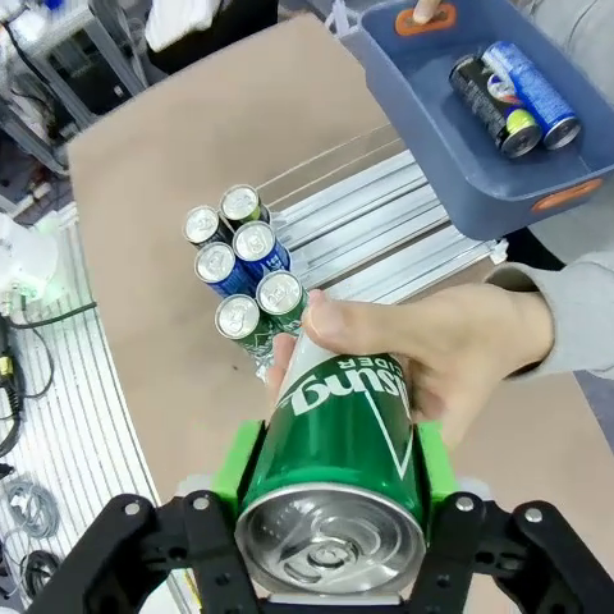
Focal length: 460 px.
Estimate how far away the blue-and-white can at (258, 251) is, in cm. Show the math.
Actual size ≈ 4.9 cm
Edges: (242, 263), (277, 239)
Size in the image = sqrt((277 - 242)^2 + (263 - 239)^2) = 42 px
Depth = focal length * actual size / size in the image = 460 * 4.9 / 42 = 53.7 cm
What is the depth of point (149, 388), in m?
0.654
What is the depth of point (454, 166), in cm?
35.2
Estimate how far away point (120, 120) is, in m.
0.818
